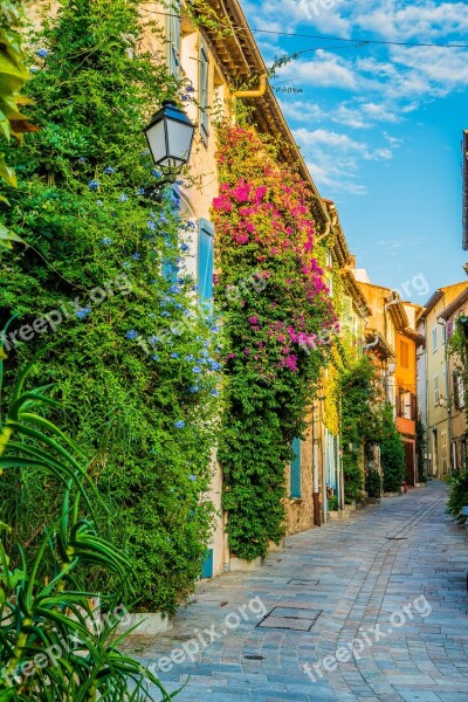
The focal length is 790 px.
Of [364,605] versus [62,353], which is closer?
[62,353]

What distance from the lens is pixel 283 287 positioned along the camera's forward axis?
11.0 m

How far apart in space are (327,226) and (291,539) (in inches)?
259

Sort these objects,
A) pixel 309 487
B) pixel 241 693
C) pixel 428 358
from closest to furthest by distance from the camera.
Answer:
1. pixel 241 693
2. pixel 309 487
3. pixel 428 358

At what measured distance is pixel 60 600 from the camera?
2.04 meters

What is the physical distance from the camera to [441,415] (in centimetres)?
4347

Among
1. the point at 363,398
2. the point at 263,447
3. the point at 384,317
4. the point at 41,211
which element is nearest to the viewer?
the point at 41,211

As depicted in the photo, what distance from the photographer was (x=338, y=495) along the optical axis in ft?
69.2

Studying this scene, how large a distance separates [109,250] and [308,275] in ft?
19.3

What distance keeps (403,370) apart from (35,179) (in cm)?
3874

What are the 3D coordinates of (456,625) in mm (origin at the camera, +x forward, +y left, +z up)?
(7406, -2096, -2580)

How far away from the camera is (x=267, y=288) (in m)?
11.2

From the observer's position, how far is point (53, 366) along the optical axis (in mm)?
6246

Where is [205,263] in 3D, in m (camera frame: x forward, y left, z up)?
(10.01, 0.36, 1.11)

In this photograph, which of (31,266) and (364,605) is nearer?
(31,266)

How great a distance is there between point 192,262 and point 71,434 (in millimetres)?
4154

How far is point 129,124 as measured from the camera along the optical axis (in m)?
6.68

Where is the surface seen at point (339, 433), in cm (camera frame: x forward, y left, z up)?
(2169, -292, -227)

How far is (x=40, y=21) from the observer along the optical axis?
7402 mm

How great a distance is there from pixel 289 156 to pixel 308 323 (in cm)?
435

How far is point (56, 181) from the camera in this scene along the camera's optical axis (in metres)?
6.43

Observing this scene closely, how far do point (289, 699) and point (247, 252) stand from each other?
712 cm

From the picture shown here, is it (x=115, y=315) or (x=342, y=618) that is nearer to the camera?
(x=115, y=315)
